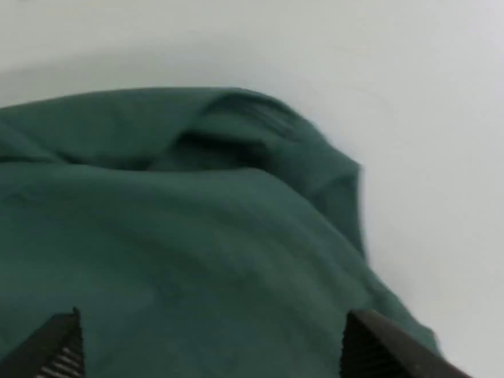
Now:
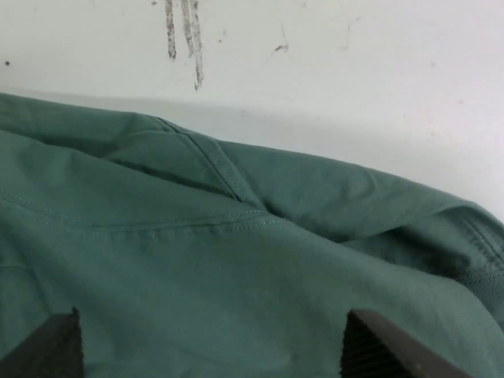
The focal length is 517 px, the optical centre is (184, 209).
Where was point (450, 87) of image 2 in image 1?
out of view
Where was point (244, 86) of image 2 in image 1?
[13, 47]
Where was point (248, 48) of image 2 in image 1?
[2, 7]
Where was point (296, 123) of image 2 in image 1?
[75, 67]
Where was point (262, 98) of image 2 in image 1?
[35, 54]
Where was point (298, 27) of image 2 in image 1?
out of view
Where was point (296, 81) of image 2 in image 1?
[59, 25]
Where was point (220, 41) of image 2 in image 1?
out of view
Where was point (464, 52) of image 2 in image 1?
out of view
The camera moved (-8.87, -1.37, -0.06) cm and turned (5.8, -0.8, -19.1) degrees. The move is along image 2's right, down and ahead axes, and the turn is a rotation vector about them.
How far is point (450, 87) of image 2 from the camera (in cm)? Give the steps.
Match in image 1: out of view, so can't triangulate
Estimated depth ~ 25.9 cm
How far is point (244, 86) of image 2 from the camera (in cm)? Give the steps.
Match in image 1: (13, 47)
Lens distortion: small
Without the rotation = (13, 47) rotated by (-5.8, 0.8, 19.1) degrees = (78, 59)
Parallax in x = 78 - 244 = -166 px
Pixels from centre = 78 - 184 = -106 px
Depth = (focal length * move right - pixels from centre * move ahead) / parallax = (517 * (-8.87) - (-106) * (-0.06)) / (-166) = (-4585.79 - 6.36) / (-166) = -4592.15 / (-166) = 27.7 cm
